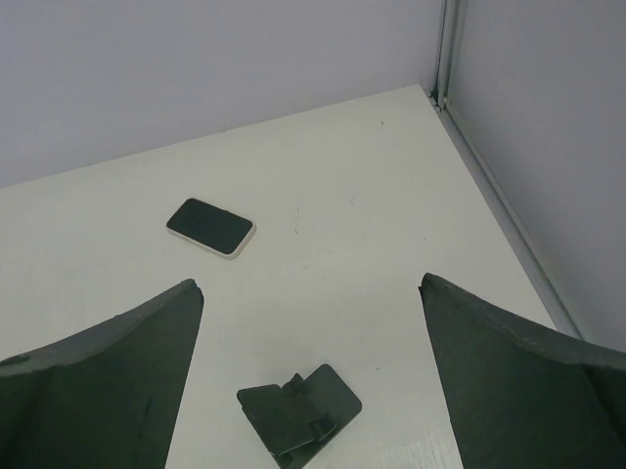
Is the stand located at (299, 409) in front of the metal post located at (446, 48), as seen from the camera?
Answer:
yep
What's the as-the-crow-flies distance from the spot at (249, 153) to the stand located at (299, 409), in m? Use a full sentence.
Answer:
The spot at (249, 153) and the stand located at (299, 409) sit about 0.480 m from each other.
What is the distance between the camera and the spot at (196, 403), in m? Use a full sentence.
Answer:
The camera's distance to the spot at (196, 403) comes out to 0.475 m.
